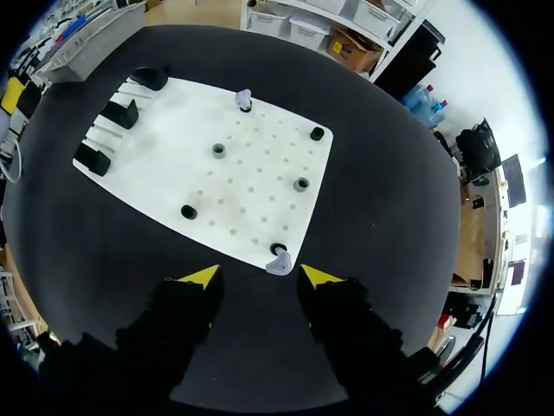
Q: Say whether the spot at [240, 136] sits closer to the lens than the spot at [189, 235] does. Write 1 for yes and 0 for no.
A: 0
Q: Is the spot at [287, 132] at less than 400 mm from the camera? Write 1 for yes and 0 for no.
A: 1
Q: How much distance separates the camera from the spot at [285, 312]?
A: ~149 mm
Q: Camera distance of the spot at [241, 262]?
A: ~152 mm
Q: How far back from the lens is the spot at [299, 154]?
A: ~174 mm
Q: Camera-to-spot at [138, 227] range?
A: ~143 mm
Q: Calculate the distance from the spot at [285, 312] to the spot at [299, 154].
A: ~152 mm
